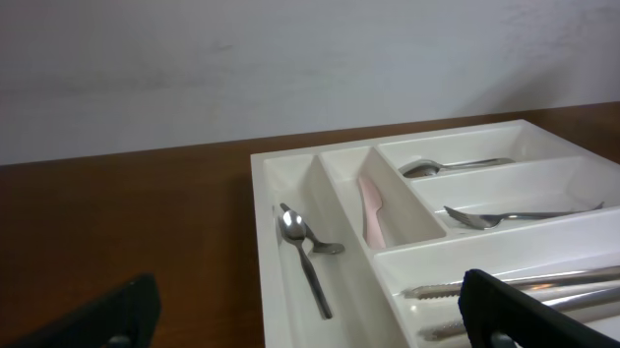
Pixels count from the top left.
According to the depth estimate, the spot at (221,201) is 44.0 cm from the camera.
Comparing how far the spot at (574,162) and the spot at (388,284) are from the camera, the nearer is the spot at (388,284).
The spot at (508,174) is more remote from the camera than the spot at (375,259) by 11.7 cm.
